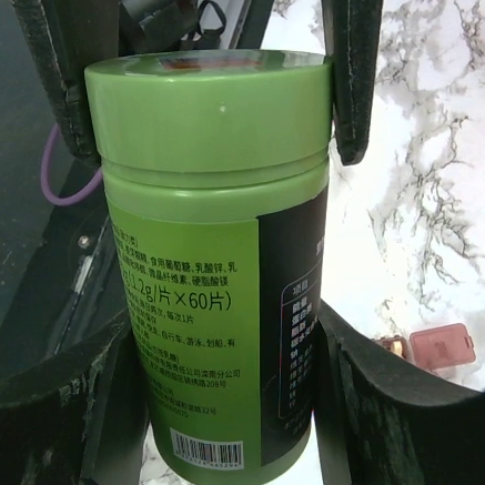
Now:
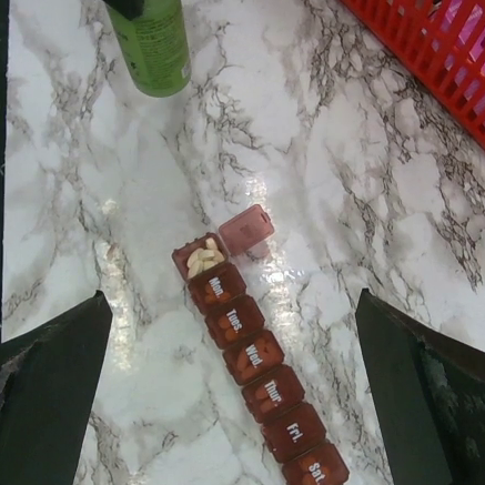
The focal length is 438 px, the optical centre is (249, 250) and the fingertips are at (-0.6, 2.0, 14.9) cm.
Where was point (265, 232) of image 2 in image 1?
[464, 358]
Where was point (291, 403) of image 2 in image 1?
out of view
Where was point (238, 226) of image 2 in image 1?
[433, 340]
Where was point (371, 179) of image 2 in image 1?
out of view
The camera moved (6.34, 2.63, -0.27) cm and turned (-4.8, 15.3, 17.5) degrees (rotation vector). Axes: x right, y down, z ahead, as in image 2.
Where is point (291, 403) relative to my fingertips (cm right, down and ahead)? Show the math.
Match in image 1: out of view, so can't triangulate
Estimated depth ~ 29.9 cm
Right of the camera = (x - centre x) * depth / focal length = (291 - 249) * 29.9 / 438 = 2.9 cm
Down from the camera = (y - centre y) * depth / focal length = (403 - 250) * 29.9 / 438 = 10.4 cm
Offset = (right, down, depth) - fingertips = (2.9, 10.4, 29.9) - (-0.6, 2.0, 14.9) = (3.5, 8.4, 15.0) cm
Would the fingertips close on that exact spot? no
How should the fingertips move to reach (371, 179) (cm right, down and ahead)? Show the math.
Match in image 1: out of view, so can't triangulate
Estimated depth ~ 37.9 cm
Right of the camera = (x - centre x) * depth / focal length = (371 - 249) * 37.9 / 438 = 10.6 cm
Down from the camera = (y - centre y) * depth / focal length = (179 - 250) * 37.9 / 438 = -6.1 cm
Offset = (right, down, depth) - fingertips = (10.6, -6.1, 37.9) - (-0.6, 2.0, 14.9) = (11.2, -8.1, 23.0) cm
Would the fingertips close on that exact spot? no
